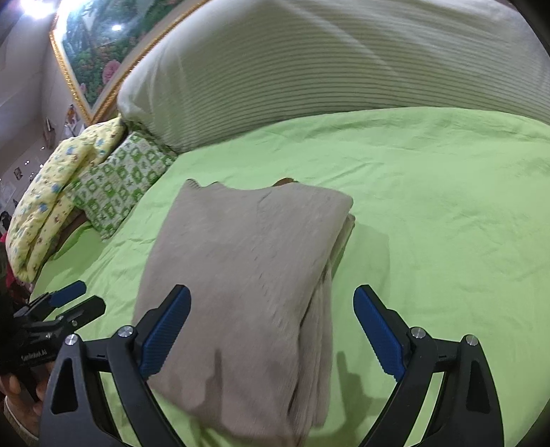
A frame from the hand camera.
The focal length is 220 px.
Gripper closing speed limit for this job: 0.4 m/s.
> Can you see whether the spot at pixel column 186, row 307 or the spot at pixel column 355, row 350 is farther from the camera?
The spot at pixel column 355, row 350.
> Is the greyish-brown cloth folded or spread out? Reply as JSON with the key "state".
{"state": "folded"}
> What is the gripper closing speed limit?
0.4 m/s
> Range to the spot at pixel column 185, row 90?
39.4 centimetres.
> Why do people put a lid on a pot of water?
So it boils faster.
> The spot at pixel column 402, row 108 — depth?
30.0 centimetres.
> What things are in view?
A greyish-brown folded cloth on a green sheet, some patterned fabrics, a long striped cushion or bolster, part of a framed picture, and black and blue gripper fingers.
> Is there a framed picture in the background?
Yes, part of a framed picture shows at the upper left.
> Is the folded sweater located at column 245, row 276 nearer than 40 centimetres to the camera or not?
Yes.
